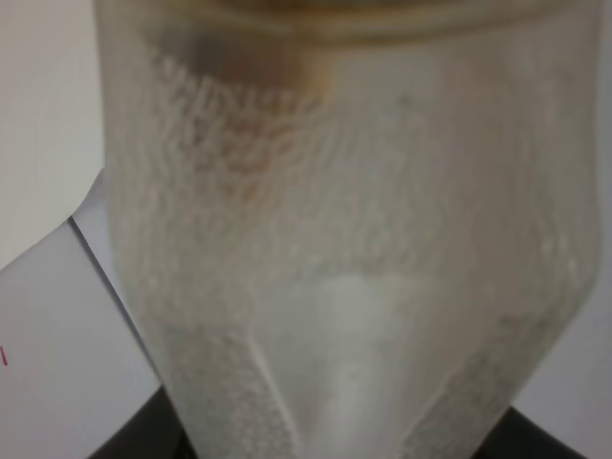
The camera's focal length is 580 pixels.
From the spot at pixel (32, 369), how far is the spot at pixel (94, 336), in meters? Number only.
0.047

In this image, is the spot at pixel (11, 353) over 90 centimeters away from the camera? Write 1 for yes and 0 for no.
0

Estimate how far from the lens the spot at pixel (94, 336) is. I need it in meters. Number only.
0.384

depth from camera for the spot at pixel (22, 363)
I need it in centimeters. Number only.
38.7

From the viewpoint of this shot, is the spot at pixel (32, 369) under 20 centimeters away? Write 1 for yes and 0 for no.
0

